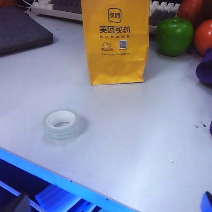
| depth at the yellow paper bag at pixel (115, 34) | 0.342 meters |
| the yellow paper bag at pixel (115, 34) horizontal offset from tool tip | 0.030 meters left |
